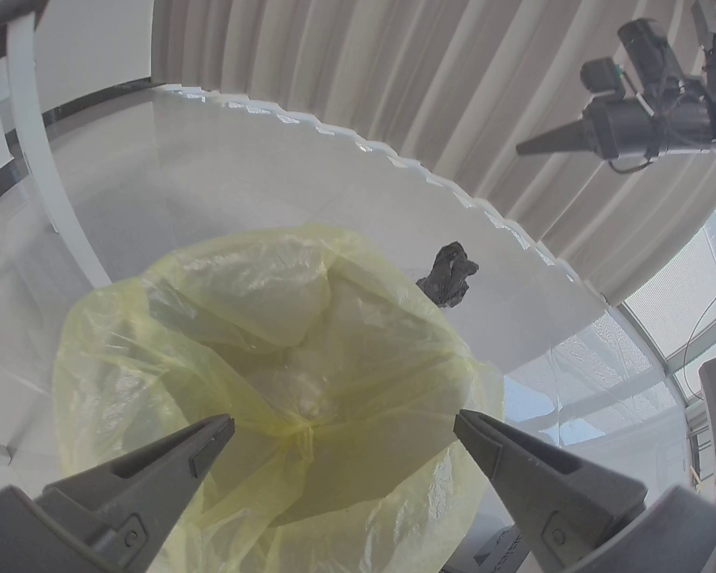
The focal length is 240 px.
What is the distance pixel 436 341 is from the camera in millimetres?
167

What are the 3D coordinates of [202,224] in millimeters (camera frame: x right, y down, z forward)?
(-332, -136, 453)

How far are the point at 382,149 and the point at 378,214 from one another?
59.1 cm

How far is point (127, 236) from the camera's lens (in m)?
0.367

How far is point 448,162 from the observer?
0.986m

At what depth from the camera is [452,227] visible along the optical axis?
2.714 ft

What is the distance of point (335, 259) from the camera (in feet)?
0.592

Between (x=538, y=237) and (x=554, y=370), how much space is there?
2.234 feet

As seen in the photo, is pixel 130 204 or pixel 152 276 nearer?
pixel 152 276

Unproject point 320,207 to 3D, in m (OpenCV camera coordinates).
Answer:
(-0.096, -0.210, 0.623)

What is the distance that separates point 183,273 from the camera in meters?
0.128

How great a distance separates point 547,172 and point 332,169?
0.893 metres

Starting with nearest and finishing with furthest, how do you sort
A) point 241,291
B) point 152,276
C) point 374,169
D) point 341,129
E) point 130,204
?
point 152,276
point 241,291
point 130,204
point 374,169
point 341,129

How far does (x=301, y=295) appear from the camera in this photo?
17.8 cm

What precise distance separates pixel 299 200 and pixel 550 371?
0.847m

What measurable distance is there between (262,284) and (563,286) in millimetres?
1313

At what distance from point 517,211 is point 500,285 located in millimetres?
517

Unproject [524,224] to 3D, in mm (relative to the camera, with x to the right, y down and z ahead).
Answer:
(790, -297, 1010)

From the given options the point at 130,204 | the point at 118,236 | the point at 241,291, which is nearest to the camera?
the point at 241,291

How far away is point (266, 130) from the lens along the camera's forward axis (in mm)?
866

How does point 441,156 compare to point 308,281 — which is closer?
point 308,281

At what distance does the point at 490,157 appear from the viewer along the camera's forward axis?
89.5 centimetres

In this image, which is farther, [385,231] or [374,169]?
[374,169]
